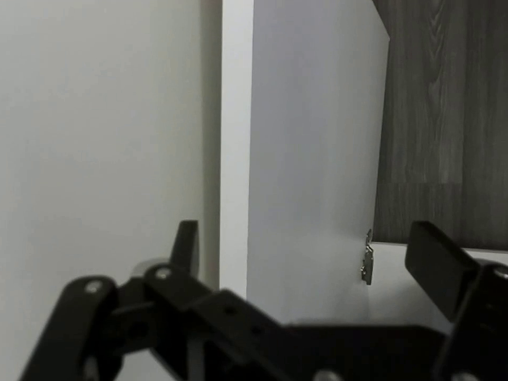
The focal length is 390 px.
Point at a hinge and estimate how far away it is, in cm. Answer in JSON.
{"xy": [368, 259], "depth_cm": 85.7}
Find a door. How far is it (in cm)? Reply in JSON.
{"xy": [234, 159], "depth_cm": 22.4}
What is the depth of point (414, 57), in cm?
94.8
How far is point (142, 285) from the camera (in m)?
0.116
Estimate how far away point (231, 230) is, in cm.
23.2
